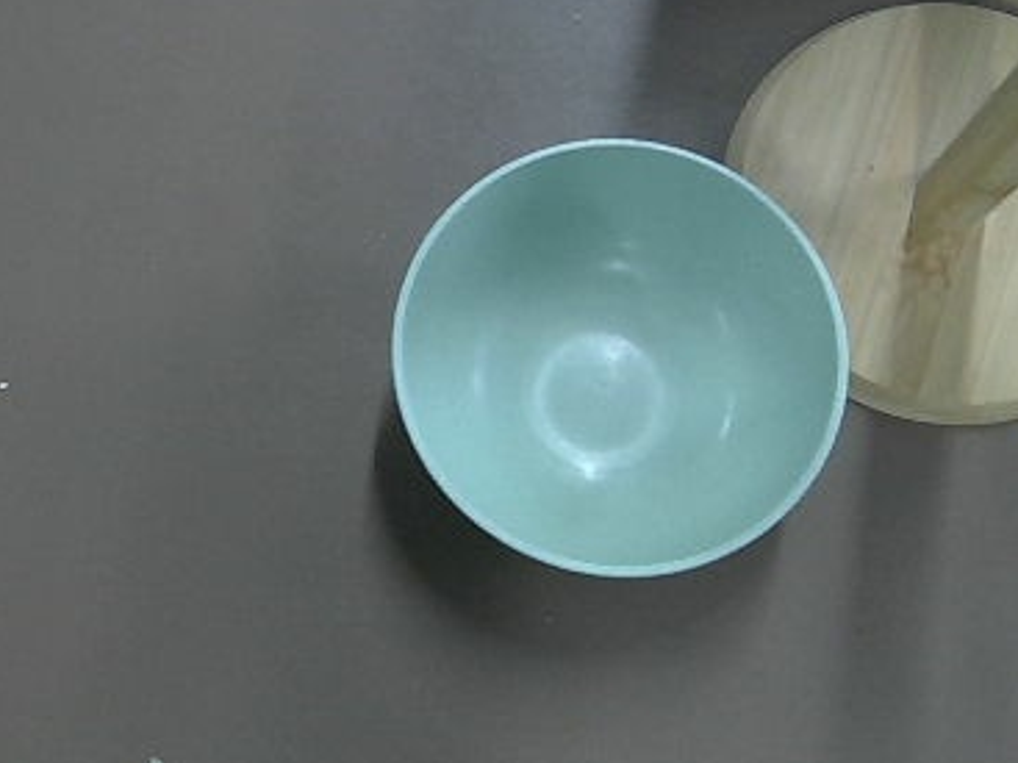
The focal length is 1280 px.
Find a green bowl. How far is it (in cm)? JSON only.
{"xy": [625, 348], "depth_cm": 42.9}
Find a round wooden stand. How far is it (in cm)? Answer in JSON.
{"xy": [988, 331], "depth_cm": 42.6}
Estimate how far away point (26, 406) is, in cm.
44.4
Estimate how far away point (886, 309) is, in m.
0.43
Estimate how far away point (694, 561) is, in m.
0.36
